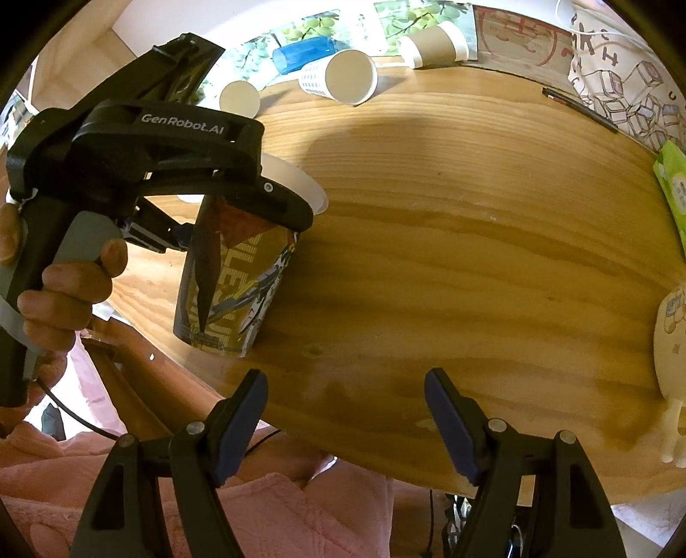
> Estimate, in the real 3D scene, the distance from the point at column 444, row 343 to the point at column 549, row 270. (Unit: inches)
About 3 inches.
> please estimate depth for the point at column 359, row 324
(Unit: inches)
About 6 inches.
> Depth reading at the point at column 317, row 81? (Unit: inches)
About 8 inches.
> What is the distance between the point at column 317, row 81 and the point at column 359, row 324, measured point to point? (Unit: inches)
About 10 inches.
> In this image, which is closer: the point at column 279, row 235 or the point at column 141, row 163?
The point at column 141, row 163.
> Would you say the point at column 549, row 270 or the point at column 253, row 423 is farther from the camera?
The point at column 549, row 270.
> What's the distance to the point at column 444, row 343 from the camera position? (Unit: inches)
About 6 inches.
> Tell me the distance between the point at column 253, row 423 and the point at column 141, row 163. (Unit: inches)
About 4 inches.
